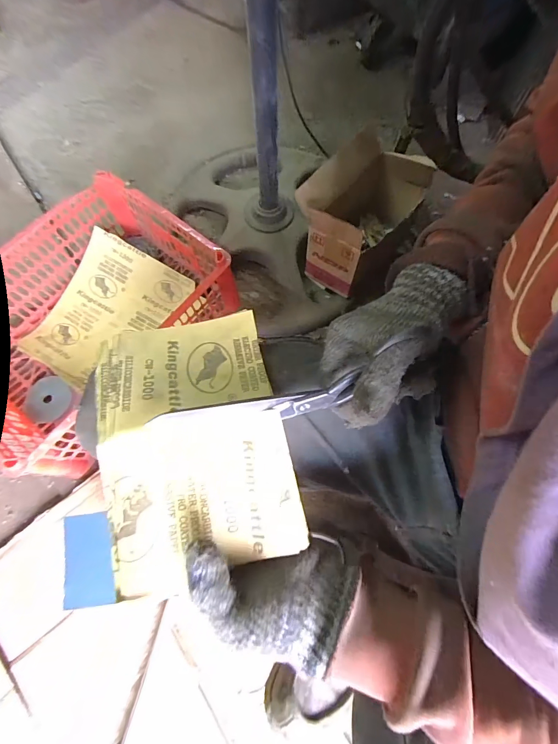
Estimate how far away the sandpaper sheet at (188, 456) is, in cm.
29.8
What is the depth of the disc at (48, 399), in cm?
61.7
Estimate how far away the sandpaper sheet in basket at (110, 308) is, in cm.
65.2
